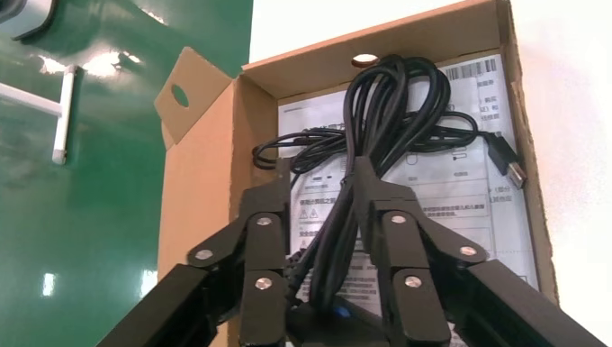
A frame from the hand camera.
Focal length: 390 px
Input: How far into the scene is the point at (x=417, y=74), counting from the camera?
A: 7.2 inches
B: 5.0 inches
C: 15.4 inches
D: 10.5 inches
Output: D: 10.5 inches
Input: Compare the depth of the point at (x=257, y=171) and the point at (x=506, y=27); which is closer to the camera?
A: the point at (x=506, y=27)
B: the point at (x=257, y=171)
Output: A: the point at (x=506, y=27)
Input: Determine the distance from the point at (x=257, y=171) to the point at (x=512, y=50).
A: 21.2 inches
B: 4.4 inches
C: 7.4 inches
D: 12.5 inches
Output: C: 7.4 inches
Input: distance from camera to the point at (x=388, y=35)?
A: 2.1 inches
B: 9.9 inches
C: 1.0 inches
D: 4.5 inches
Output: B: 9.9 inches
Input: Relative to the camera, is the point at (x=512, y=50) nearer than the point at (x=364, y=109)?
A: Yes
B: No
Output: A: Yes
Input: Is the point at (x=340, y=111) out past 20 inches from the camera?
A: No
B: Yes
Output: A: No
Input: If I drew a straight line from the point at (x=364, y=109) to the point at (x=388, y=35), how long would it be?
A: 1.0 inches
B: 2.0 inches
C: 4.1 inches
D: 0.5 inches
Output: B: 2.0 inches
